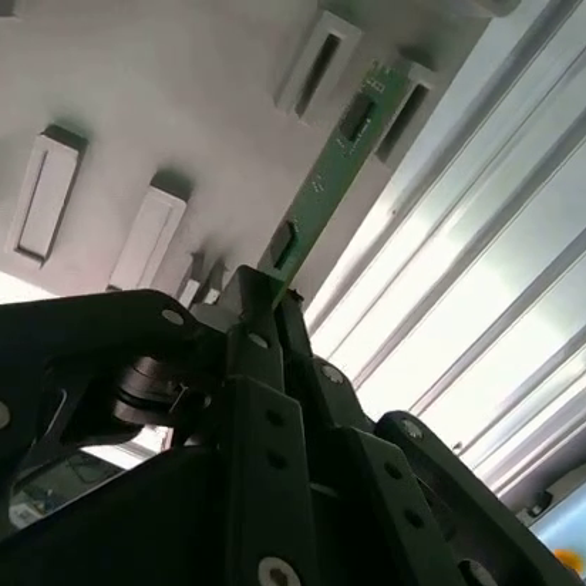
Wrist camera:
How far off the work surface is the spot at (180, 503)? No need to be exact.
~188mm.
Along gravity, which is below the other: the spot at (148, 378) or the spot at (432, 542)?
The spot at (148, 378).
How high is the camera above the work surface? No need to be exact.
~241mm.
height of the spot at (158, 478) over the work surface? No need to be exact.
~184mm.
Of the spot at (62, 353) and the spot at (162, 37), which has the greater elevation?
The spot at (62, 353).
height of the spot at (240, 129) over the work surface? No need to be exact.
~0mm.
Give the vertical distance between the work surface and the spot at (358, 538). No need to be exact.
~186mm.
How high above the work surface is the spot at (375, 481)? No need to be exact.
~178mm.
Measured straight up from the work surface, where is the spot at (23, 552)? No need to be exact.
~202mm.
